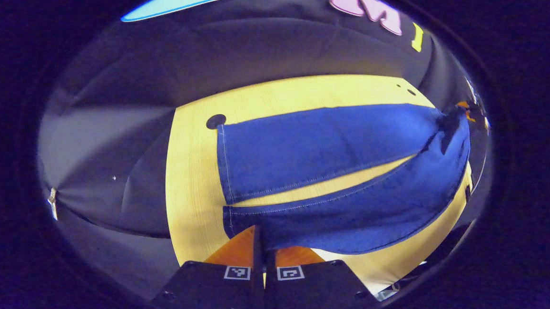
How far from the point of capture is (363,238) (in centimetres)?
16.6

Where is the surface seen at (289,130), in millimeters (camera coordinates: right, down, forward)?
(28, -53, 296)

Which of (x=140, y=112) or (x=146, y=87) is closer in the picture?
(x=146, y=87)

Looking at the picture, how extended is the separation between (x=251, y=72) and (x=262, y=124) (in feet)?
0.612

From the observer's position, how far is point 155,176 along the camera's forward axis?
341 millimetres

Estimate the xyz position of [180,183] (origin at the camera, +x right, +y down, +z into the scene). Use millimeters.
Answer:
(-178, 62, 244)

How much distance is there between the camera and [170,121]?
38.0 centimetres

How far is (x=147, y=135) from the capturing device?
13.25 inches

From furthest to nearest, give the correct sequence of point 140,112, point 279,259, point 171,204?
point 140,112, point 171,204, point 279,259

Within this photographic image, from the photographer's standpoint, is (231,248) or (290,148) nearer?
(231,248)

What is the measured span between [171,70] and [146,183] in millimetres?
364

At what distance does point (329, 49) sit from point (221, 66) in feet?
0.957

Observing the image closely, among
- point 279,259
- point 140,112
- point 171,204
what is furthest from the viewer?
point 140,112

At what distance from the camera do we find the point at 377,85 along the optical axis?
0.420 metres

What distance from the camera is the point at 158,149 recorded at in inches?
13.91

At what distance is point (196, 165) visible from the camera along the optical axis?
0.265m

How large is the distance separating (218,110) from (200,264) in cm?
36.2

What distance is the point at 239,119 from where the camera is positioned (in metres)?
0.323

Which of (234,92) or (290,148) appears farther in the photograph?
(234,92)

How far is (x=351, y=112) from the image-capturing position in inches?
12.79

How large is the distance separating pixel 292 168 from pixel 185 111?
0.335 metres

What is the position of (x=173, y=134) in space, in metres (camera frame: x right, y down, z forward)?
(-0.247, -0.059, 0.312)

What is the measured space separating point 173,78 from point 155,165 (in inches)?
11.06
